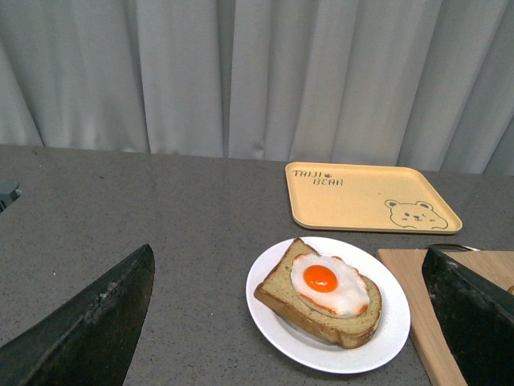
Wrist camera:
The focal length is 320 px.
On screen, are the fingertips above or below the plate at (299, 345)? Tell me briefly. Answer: The fingertips appear above the plate at (299, 345) in the image.
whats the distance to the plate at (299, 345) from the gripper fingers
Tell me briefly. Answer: The fingertips are 28.0 cm from the plate at (299, 345).
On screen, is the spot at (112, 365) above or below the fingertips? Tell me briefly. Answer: The spot at (112, 365) appears below the fingertips in the photo.
